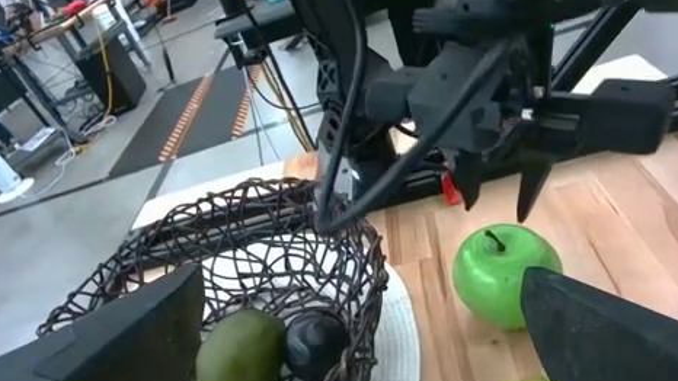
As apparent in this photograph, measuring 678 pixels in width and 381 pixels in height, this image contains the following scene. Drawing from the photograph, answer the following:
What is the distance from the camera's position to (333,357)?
1.173 ft

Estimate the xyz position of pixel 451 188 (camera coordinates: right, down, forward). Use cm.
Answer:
(12.3, -0.2, 52.3)

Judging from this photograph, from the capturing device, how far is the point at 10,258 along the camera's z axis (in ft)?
8.689

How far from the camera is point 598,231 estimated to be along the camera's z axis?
42.7cm

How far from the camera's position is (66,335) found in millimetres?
68

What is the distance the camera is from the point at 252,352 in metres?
0.367

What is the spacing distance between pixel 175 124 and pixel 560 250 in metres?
3.278

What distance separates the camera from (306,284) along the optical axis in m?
0.481

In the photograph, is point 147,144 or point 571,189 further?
point 147,144

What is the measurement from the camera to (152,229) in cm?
61.4

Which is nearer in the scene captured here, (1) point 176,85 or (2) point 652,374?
(2) point 652,374

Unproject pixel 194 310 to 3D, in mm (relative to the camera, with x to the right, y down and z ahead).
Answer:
(-30, 25, 97)

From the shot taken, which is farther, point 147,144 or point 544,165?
point 147,144

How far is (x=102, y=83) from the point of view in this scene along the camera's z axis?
3.784 m

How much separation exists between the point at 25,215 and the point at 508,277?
11.397 feet

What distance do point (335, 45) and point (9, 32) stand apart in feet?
13.064

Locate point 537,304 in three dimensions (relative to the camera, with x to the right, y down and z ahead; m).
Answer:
(0.042, 0.024, 0.101)

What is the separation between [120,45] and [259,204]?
4.024m

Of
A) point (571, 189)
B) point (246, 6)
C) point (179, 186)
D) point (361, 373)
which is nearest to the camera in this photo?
point (361, 373)

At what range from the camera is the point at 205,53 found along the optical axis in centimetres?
450.3

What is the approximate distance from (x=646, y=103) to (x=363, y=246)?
0.745 ft

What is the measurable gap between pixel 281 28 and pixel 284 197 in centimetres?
46.5

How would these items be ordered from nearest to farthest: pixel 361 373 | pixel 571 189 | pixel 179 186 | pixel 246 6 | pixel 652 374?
1. pixel 652 374
2. pixel 361 373
3. pixel 571 189
4. pixel 246 6
5. pixel 179 186
